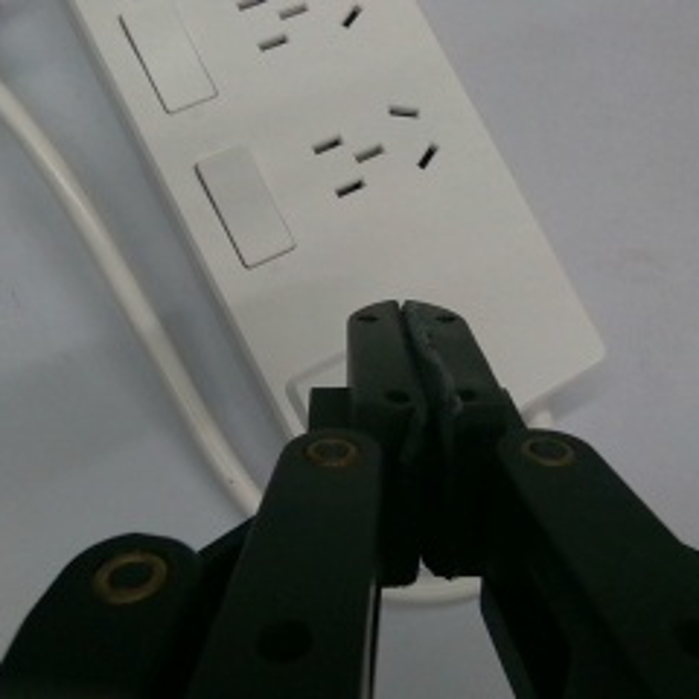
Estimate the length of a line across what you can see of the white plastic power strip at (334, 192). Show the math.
Actual size ~ 8.4 cm
Opposite edges: (198, 262), (478, 119)
Size in the image = sqrt((478 - 198)**2 + (262 - 119)**2) = 314 px
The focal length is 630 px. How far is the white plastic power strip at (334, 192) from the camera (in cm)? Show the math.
Distance = focal length * actual size / size in the image = 630 * 8.4 / 314 = 16.9 cm
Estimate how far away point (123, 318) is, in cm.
17.1
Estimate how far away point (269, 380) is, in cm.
15.1
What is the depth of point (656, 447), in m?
0.19
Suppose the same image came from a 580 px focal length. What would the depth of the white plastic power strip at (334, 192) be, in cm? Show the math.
Distance = focal length * actual size / size in the image = 580 * 8.4 / 314 = 15.5 cm
